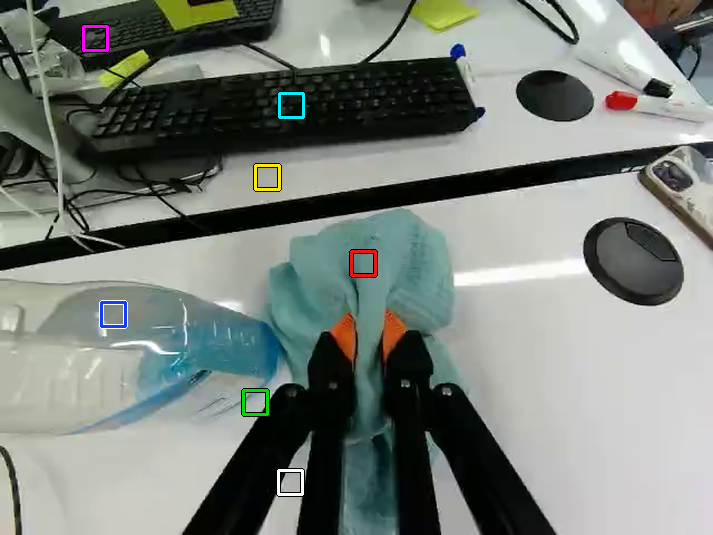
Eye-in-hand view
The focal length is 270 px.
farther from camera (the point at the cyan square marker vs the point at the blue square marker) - The point at the cyan square marker
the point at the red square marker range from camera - 0.154 meters
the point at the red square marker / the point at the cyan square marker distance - 0.252 meters
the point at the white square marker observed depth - 0.201 meters
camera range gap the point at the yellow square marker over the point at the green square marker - 0.080 meters
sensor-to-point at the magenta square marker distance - 0.394 meters
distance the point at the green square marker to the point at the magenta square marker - 0.612 meters
